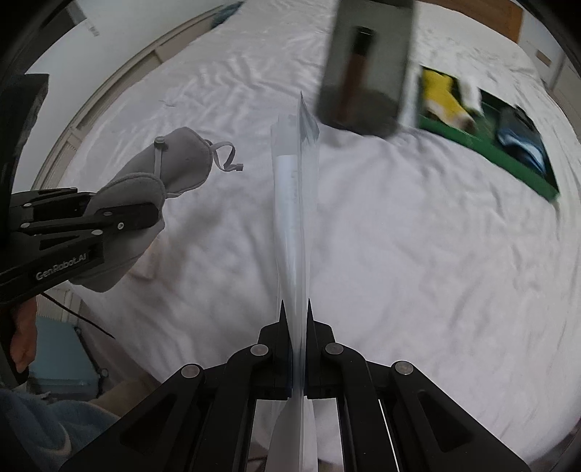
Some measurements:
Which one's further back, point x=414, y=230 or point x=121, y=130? Point x=121, y=130 is the farther one.
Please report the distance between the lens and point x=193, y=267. About 0.268 metres from the camera.
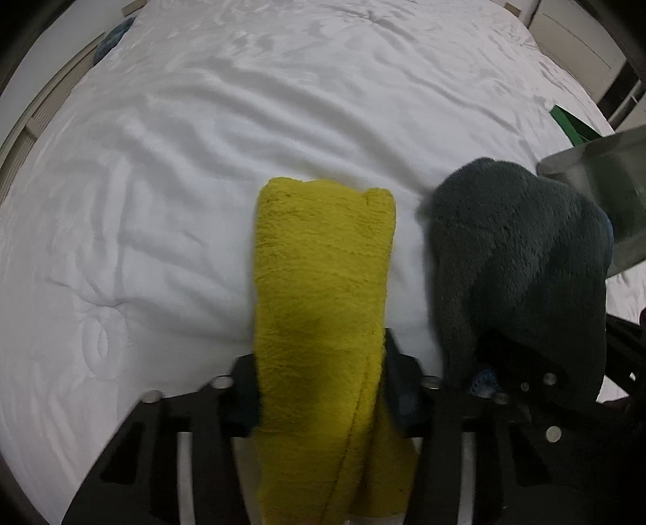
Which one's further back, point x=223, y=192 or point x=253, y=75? Point x=253, y=75 is the farther one.
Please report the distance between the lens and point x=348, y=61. About 0.163 metres from the camera.
